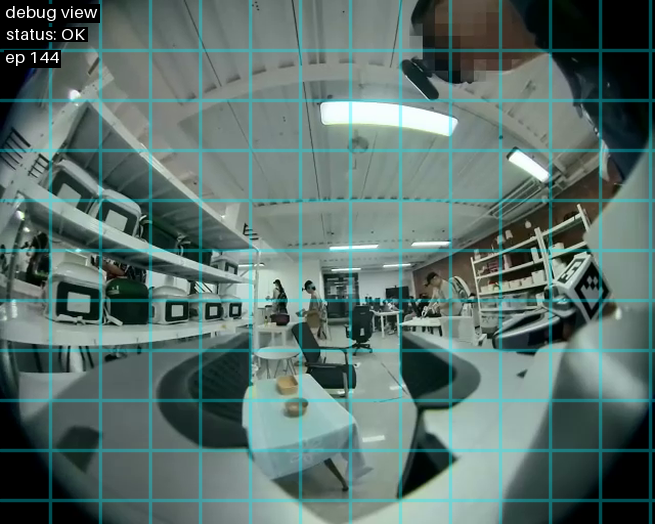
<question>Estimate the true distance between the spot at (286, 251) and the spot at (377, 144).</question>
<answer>~11.9 feet</answer>
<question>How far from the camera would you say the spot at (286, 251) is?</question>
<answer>~14.7 feet</answer>
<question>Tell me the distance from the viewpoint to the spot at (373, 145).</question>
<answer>~5.0 feet</answer>
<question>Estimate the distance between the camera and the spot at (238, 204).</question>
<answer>~6.7 feet</answer>
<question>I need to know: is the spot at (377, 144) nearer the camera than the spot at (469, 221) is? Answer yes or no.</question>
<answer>Yes</answer>
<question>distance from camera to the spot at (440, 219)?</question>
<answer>~10.3 feet</answer>
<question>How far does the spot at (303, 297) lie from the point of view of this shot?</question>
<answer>~16.7 feet</answer>
